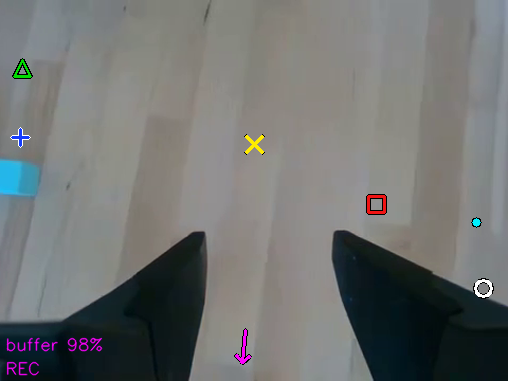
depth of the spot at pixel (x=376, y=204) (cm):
35
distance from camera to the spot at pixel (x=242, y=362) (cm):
33
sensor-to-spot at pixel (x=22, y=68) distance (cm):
35
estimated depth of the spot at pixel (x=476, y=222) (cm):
36
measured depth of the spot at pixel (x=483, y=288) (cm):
35
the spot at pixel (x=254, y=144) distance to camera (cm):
35
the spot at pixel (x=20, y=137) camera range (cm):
34
